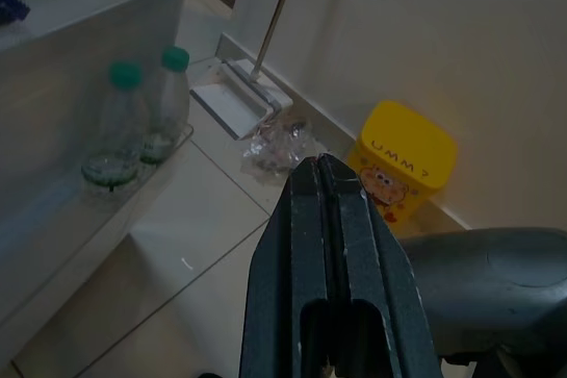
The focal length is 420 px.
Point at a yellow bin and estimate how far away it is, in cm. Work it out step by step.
Pixel: (406, 155)
Edges: (362, 128), (433, 194)
Size in pixels = sqrt((433 - 362)^2 + (194 - 128)^2) = 97 px
Real size: about 19.8 cm
Distance from the camera = focal length * real size / size in pixels = 420 * 19.8 / 97 = 85.7 cm
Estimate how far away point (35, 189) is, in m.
0.387
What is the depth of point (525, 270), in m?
0.228
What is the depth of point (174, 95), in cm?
42.7
